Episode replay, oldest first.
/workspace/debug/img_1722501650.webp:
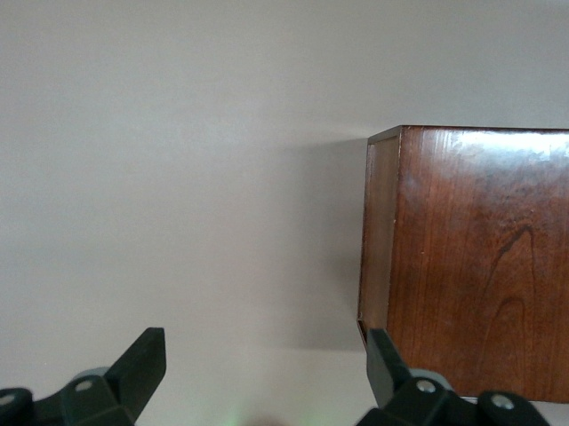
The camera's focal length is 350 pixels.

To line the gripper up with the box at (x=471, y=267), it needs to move 0.235m right.
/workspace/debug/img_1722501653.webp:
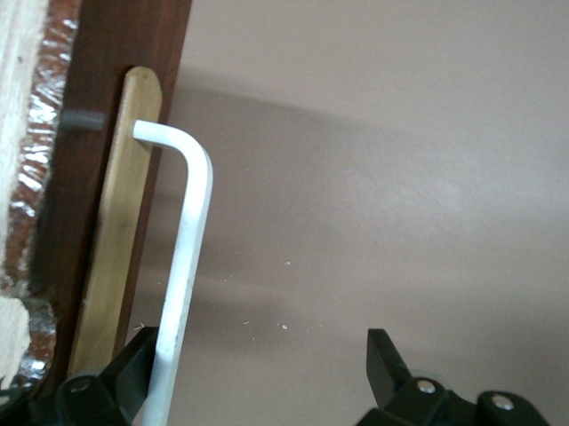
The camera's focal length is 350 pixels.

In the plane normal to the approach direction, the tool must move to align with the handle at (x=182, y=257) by 0.029m left and 0.050m up.
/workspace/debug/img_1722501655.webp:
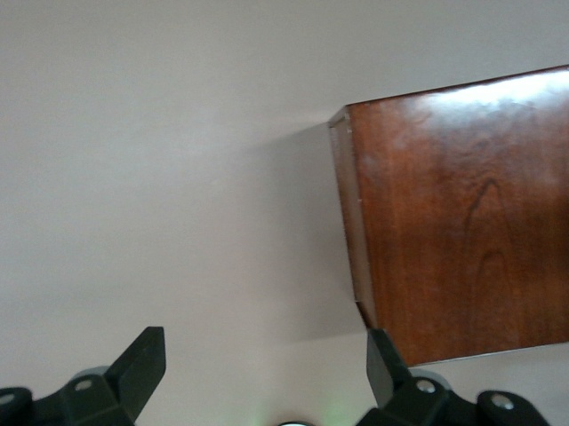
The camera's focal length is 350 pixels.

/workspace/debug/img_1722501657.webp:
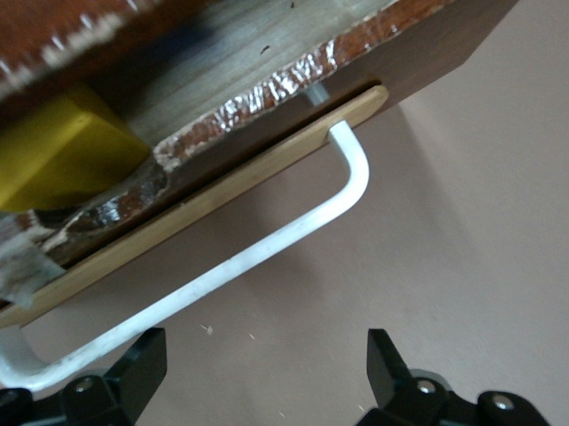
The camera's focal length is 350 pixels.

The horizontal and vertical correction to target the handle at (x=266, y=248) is 0.002m right and 0.052m up.
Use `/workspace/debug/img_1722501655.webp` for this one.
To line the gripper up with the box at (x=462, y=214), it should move 0.222m right and 0.043m up.
